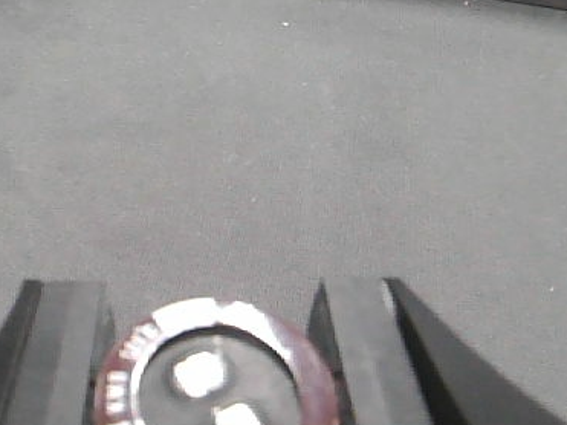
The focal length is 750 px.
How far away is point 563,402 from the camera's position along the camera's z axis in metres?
0.53

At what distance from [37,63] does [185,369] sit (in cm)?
67.1

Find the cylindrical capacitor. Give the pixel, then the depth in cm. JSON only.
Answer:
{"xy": [214, 407], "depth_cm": 9.2}

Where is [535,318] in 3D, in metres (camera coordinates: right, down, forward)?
(0.181, 0.075, 0.579)

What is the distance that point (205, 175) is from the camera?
2.072 ft

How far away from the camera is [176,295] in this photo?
54.6 centimetres

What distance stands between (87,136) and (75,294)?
562mm

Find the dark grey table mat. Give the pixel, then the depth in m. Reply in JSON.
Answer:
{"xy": [182, 94], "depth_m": 0.701}

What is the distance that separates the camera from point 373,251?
60.1 cm

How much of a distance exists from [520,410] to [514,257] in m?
0.55

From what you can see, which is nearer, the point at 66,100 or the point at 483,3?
the point at 66,100

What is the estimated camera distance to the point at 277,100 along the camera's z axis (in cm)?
71.1

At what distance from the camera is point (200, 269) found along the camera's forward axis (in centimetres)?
56.5

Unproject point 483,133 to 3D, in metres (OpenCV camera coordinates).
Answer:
(0.184, -0.074, 0.714)

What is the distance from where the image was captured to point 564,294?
598 millimetres

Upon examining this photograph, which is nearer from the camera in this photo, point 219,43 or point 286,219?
point 286,219

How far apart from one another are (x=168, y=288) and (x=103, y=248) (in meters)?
0.06

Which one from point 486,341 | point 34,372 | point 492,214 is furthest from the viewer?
point 492,214

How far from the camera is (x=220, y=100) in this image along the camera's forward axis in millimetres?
701
